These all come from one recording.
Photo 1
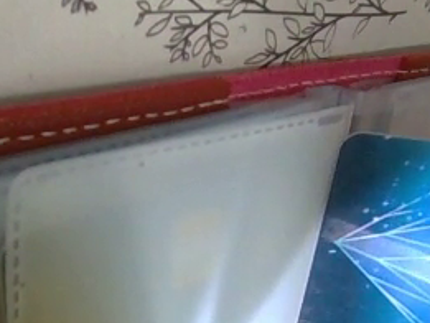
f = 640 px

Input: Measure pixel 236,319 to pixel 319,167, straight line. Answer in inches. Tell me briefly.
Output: 1.1 inches or so.
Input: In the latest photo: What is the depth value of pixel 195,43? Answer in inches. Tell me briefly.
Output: Roughly 3.4 inches from the viewpoint.
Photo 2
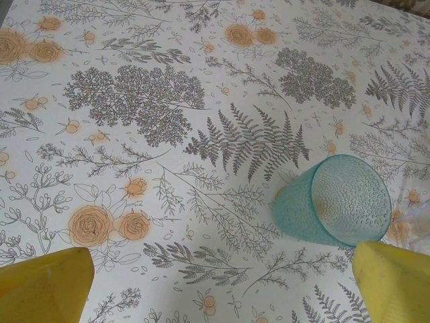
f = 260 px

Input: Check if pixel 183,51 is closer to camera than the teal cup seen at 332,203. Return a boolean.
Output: false
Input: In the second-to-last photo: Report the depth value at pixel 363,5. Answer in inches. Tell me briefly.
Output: About 4.3 inches.
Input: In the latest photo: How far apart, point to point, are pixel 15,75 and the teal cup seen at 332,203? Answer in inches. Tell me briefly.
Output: ~14.5 inches
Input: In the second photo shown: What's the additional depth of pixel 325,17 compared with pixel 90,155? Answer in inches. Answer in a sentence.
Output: That's about 5.8 inches.
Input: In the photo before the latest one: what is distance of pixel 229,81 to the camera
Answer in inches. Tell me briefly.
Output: About 3.6 inches.
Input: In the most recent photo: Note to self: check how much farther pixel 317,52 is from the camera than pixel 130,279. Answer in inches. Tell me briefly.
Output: Something like 5.7 inches.
